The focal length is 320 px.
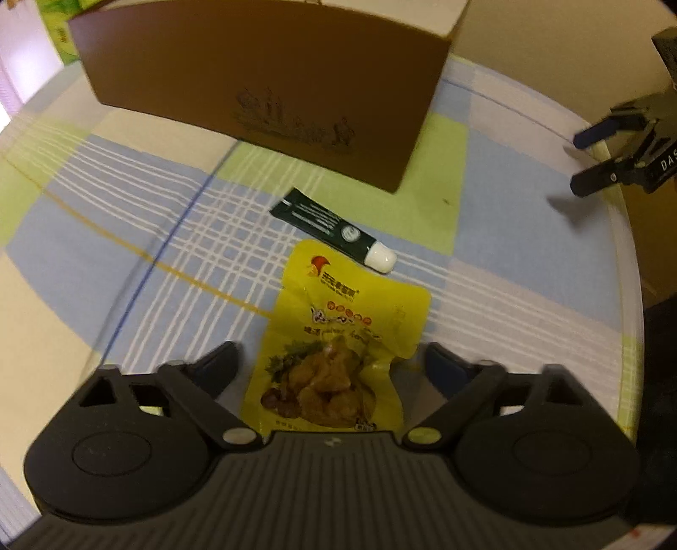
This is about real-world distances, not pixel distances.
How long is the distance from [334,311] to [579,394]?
0.119m

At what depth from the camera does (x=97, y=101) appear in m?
0.253

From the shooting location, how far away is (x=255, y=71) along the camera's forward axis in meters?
0.159

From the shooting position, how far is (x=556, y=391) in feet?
0.238

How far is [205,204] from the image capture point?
0.198m

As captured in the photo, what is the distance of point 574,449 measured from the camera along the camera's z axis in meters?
0.044

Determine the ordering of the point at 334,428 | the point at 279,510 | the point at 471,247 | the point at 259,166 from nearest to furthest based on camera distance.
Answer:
the point at 279,510
the point at 334,428
the point at 471,247
the point at 259,166

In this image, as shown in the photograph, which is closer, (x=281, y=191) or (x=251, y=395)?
(x=251, y=395)

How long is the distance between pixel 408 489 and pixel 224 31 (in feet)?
0.703

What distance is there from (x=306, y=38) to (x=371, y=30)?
0.118 feet

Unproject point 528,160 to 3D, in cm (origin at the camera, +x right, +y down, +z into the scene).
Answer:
(18.1, -10.1, 23.9)

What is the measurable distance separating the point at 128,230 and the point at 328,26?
17.9cm

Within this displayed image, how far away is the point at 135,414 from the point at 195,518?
0.113 ft

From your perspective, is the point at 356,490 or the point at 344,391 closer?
the point at 356,490

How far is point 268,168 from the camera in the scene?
8.44 inches

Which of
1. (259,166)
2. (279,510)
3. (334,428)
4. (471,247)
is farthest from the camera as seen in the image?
(259,166)

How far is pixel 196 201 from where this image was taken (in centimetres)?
19.9

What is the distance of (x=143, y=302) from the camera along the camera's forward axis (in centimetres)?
16.6

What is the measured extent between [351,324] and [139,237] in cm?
15.1

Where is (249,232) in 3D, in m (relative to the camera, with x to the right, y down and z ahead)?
(-0.052, -0.023, 0.191)

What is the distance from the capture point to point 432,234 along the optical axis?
196mm

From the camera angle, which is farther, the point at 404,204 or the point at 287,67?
the point at 404,204

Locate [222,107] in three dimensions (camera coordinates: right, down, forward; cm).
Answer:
(-8.1, -11.8, 19.9)
